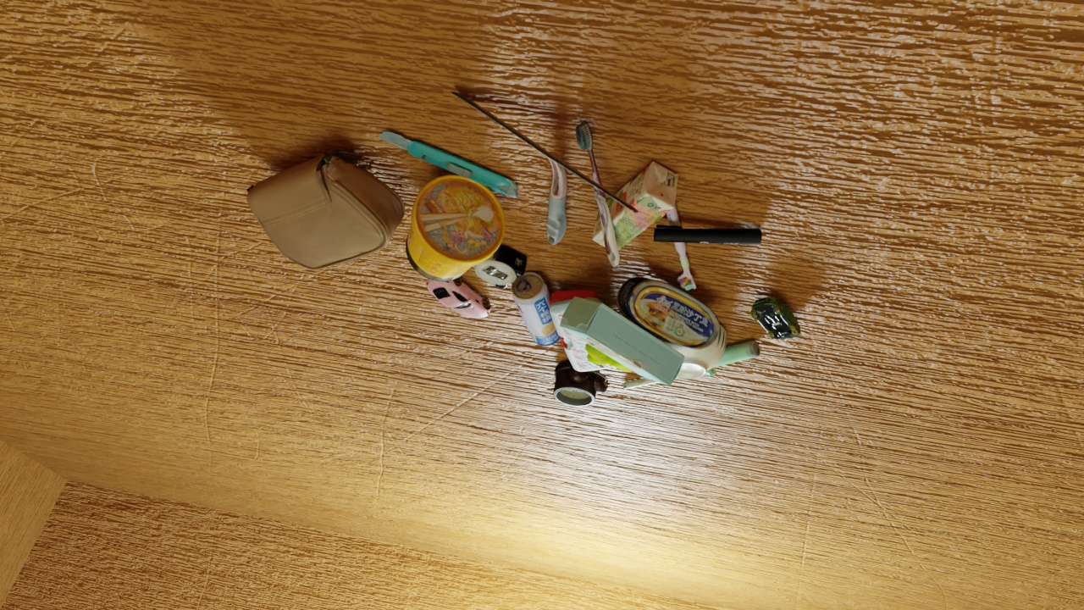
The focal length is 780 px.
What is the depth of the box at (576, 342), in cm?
119.8
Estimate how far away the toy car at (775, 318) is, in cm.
109.0
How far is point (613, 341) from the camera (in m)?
1.073
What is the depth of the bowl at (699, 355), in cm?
118.4
